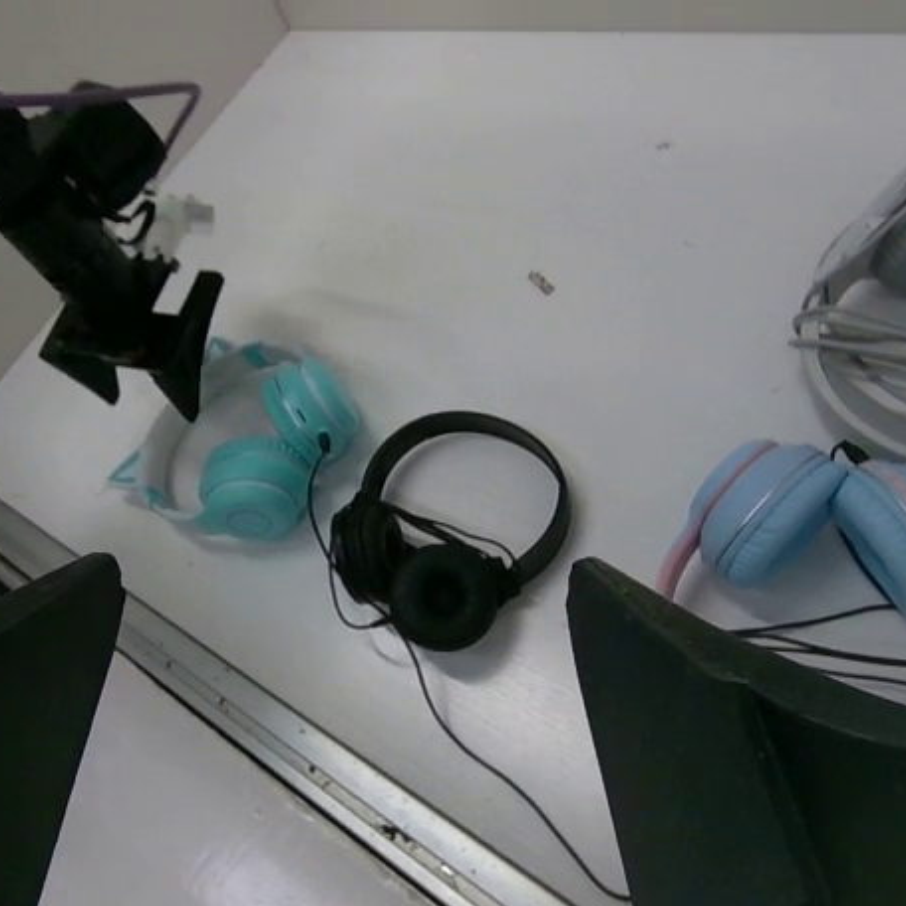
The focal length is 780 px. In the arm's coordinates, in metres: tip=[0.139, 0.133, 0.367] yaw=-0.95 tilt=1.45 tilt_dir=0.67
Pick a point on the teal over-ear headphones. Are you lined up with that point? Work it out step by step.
Teal over-ear headphones: at (255, 485)
Where the gripper would land if lowered vertically: (622, 825)
Offset right in the image ≈ -0.208 m
Offset up in the image ≈ 0.226 m
Image right, in the arm's axes = (cos(yaw), sin(yaw)) = (cos(-0.95), sin(-0.95)) = (0.582, -0.813)
Image up, in the arm's axes = (-sin(yaw), cos(yaw)) = (0.813, 0.582)
Move = offset right × image right + offset up × image up = -0.208 × (0.582, -0.813) + 0.226 × (0.813, 0.582) = (0.063, 0.301) m
Goal = tip + move = (0.139, 0.133) + (0.063, 0.301) = (0.202, 0.434) m
Distance to move = √(0.063² + 0.301²) = 0.308 m
Lined up (within 0.02 m)? 0.308 ≥ 0.02, so no
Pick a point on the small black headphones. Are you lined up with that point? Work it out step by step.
Small black headphones: at (440, 595)
Where the gripper would land if lowered vertically: (622, 825)
Offset right in the image ≈ -0.085 m
Offset up in the image ≈ 0.133 m
Image right, in the arm's axes = (cos(yaw), sin(yaw)) = (cos(-0.95), sin(-0.95)) = (0.582, -0.813)
Image up, in the arm's axes = (-sin(yaw), cos(yaw)) = (0.813, 0.582)
Move = offset right × image right + offset up × image up = -0.085 × (0.582, -0.813) + 0.133 × (0.813, 0.582) = (0.059, 0.147) m
Goal = tip + move = (0.139, 0.133) + (0.059, 0.147) = (0.198, 0.280) m
Distance to move = √(0.059² + 0.147²) = 0.158 m
Lined up (within 0.02 m)? 0.158 ≥ 0.02, so no
